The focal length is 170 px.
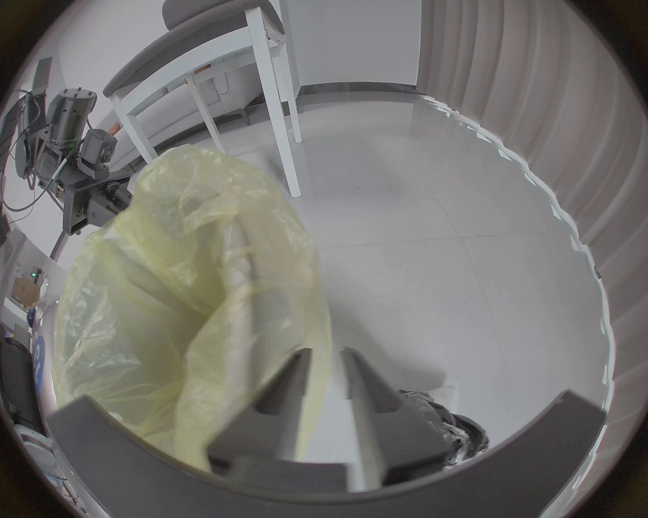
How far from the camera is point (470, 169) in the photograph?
0.470m

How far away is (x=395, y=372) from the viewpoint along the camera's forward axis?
22.9 cm

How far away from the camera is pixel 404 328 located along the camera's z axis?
26.1 centimetres

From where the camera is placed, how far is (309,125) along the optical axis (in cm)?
75.3

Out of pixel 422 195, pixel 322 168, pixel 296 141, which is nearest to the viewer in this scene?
pixel 422 195

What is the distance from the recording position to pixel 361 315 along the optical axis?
0.280 meters

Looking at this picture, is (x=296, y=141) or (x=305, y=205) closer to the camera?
(x=305, y=205)

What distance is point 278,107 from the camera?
0.852 ft

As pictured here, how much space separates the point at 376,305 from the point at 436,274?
0.447 ft

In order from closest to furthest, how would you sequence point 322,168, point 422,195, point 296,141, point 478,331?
point 478,331 < point 422,195 < point 322,168 < point 296,141

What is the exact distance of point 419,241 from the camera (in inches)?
13.37

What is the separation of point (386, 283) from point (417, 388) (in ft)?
0.605

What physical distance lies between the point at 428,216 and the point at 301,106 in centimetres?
124.9

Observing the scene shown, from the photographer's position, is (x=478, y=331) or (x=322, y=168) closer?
(x=478, y=331)

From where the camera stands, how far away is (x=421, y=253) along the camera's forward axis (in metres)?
0.325

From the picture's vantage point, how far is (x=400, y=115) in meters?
0.775

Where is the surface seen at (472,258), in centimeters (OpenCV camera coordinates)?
(32.2, -0.4, 30.4)

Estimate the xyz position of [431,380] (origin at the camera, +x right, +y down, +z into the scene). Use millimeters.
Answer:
(170, 189, 212)

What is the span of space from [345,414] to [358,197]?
0.448 m

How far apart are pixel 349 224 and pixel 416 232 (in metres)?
0.150

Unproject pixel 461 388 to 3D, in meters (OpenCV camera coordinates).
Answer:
(0.225, 0.209, 0.193)

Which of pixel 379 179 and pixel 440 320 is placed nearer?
pixel 440 320

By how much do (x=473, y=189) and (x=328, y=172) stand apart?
1.512 feet
